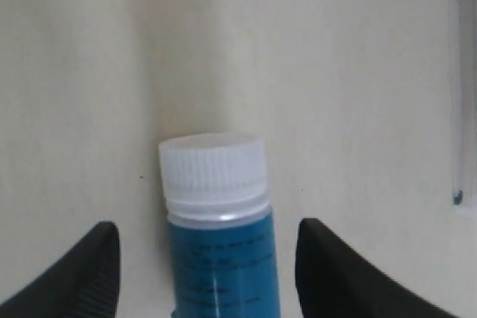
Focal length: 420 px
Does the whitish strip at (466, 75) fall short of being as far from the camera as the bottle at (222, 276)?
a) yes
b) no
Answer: b
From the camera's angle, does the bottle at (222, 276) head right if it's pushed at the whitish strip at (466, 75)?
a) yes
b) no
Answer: a
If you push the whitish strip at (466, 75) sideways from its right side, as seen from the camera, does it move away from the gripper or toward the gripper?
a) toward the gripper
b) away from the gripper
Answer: a
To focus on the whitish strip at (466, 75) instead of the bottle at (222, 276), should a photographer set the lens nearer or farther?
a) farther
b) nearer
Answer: a
